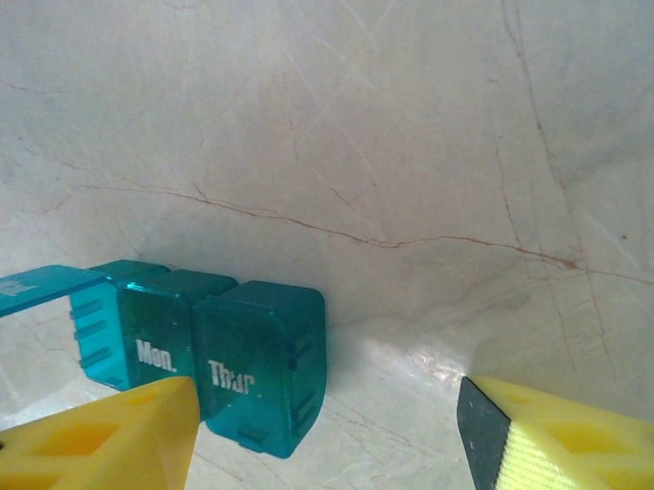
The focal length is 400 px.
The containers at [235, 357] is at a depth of 9.8cm.
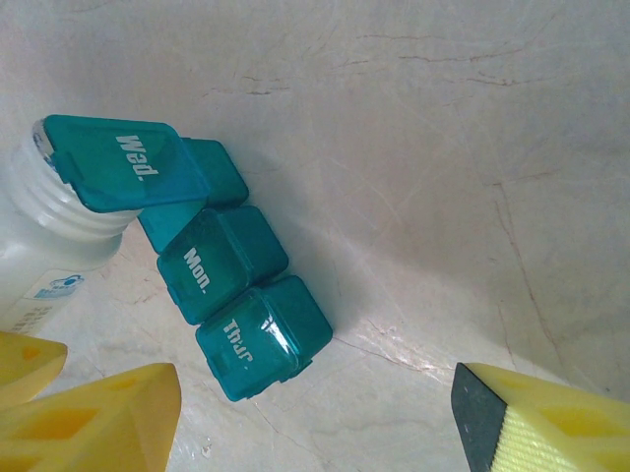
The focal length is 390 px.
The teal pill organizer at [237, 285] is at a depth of 12.0cm.
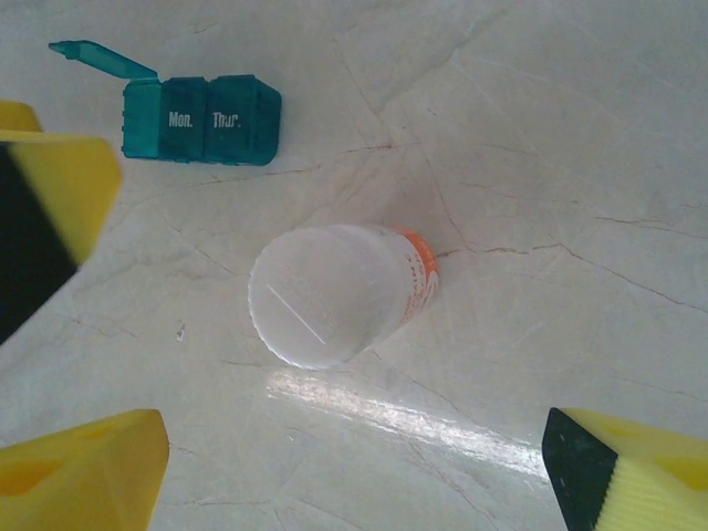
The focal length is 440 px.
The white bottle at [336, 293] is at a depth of 11.9cm.
